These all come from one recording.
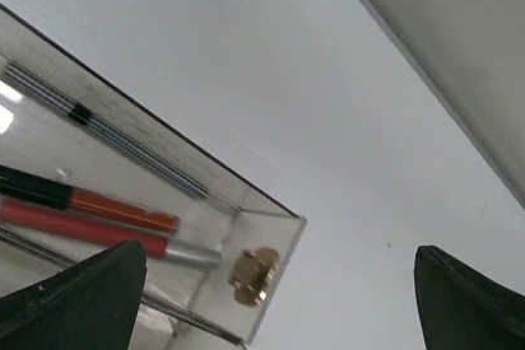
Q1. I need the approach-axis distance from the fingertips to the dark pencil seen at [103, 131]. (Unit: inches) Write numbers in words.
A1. Five inches.

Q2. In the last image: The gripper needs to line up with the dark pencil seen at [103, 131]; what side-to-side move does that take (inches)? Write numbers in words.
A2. Four inches to the left.

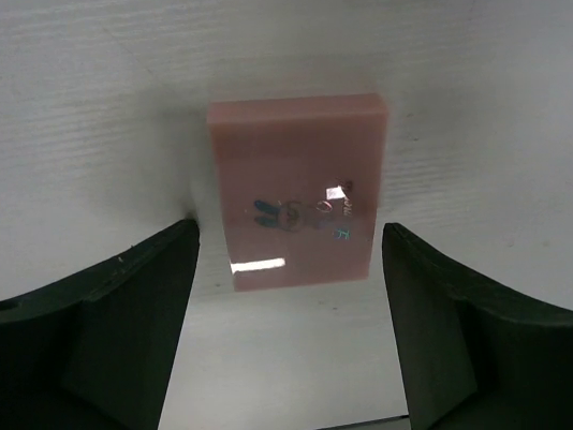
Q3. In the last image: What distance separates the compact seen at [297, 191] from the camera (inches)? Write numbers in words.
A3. Five inches.

